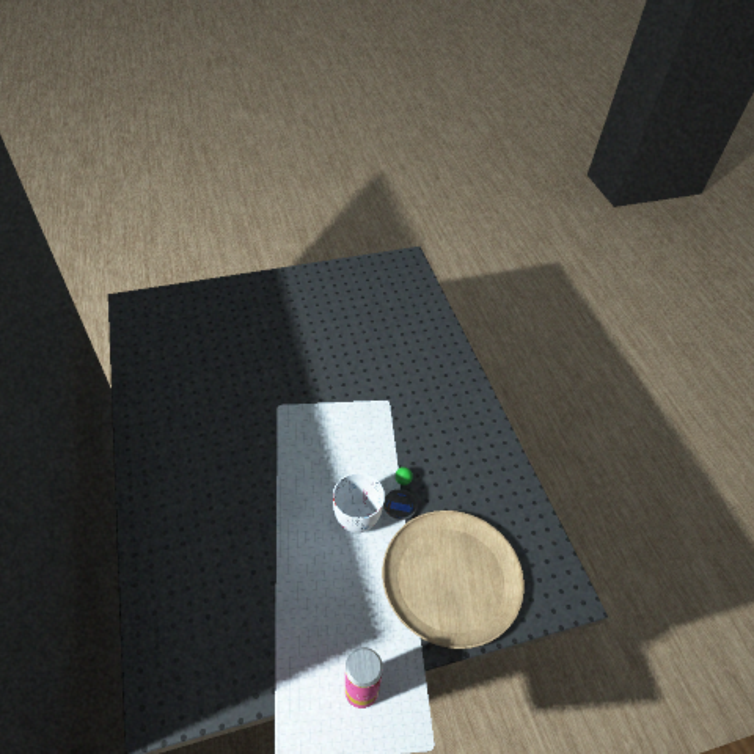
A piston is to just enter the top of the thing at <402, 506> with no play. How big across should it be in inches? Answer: 2.2
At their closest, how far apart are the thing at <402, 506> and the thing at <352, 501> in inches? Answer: 0.6
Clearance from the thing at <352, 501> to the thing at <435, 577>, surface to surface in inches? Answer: 1.5
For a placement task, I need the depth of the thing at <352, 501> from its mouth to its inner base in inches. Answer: 3.3
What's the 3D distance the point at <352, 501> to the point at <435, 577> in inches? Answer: 8.1
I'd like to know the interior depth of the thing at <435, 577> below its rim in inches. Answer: 0.6
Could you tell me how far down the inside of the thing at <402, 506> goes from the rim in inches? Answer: 0.4
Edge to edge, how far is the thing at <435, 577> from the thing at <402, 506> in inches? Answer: 0.4
